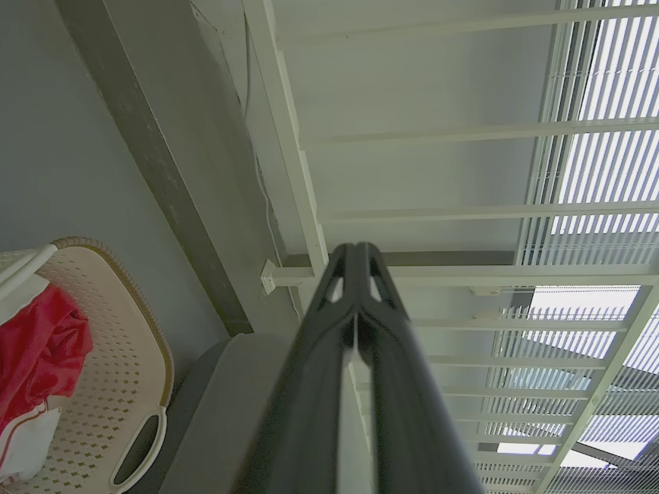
closer to viewer the spot at pixel (56, 398) vs the spot at pixel (526, 378):
spot at pixel (56, 398)
the spot at pixel (56, 398) → the spot at pixel (9, 223) length (centimeters):
22.1
more distant: the spot at pixel (9, 223) or the spot at pixel (272, 185):
spot at pixel (272, 185)
the spot at pixel (413, 201) depth (centimeters):
111.2
the spot at pixel (473, 178) observed depth (centimeters):
103.1
estimated depth of the spot at pixel (574, 372) (centimeters):
121.1
